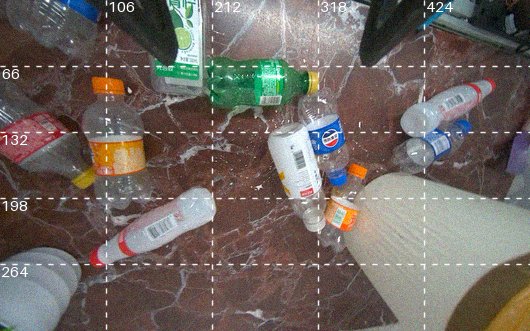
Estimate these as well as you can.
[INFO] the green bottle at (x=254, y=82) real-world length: 16.1 cm
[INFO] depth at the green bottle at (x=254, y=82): 24.8 cm
